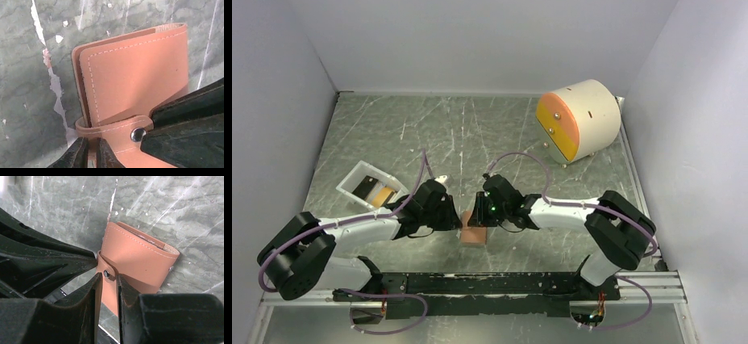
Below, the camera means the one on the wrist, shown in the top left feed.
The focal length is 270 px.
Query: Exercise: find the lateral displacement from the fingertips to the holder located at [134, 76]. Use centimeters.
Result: right 1.6
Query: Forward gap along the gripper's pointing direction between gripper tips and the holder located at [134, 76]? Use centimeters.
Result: 3.0
